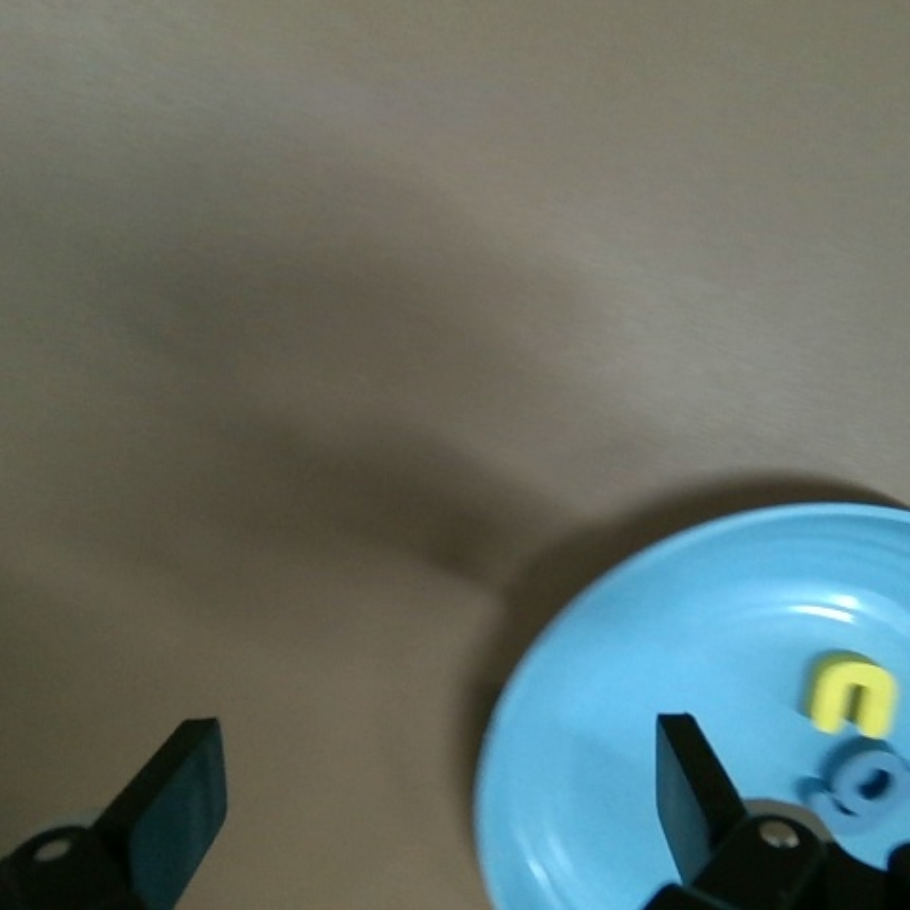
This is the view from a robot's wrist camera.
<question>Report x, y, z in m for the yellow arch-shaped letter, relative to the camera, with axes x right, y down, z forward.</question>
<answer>(0.115, 0.073, 0.229)</answer>
